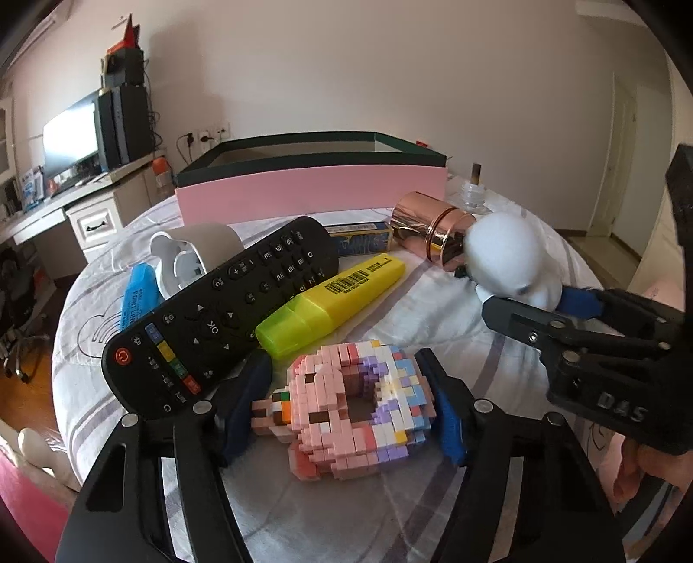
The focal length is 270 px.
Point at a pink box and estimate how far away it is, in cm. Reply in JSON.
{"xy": [312, 195], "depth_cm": 24.4}
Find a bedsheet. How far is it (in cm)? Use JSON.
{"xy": [455, 312], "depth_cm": 14.2}
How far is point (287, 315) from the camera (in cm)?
12.2
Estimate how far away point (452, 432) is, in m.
0.067
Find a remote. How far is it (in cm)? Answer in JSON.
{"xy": [225, 312], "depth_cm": 11.1}
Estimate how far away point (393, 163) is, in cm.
24.2
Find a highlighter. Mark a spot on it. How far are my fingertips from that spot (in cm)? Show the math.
Where the fingertips would meet: pixel (339, 354), depth ≈ 13.1 cm
Highlighter: pixel (334, 303), depth ≈ 12.8 cm
Forward = object depth − fingertip depth = 12.8 − 13.1 = -0.3 cm
Right of the fingertips ≈ -0.3 cm
Down from the fingertips ≈ -2.6 cm
Total distance = √(forward² + right² + down²) = √((-0.3)² + (-0.3)² + (-2.6)²) = 2.6 cm
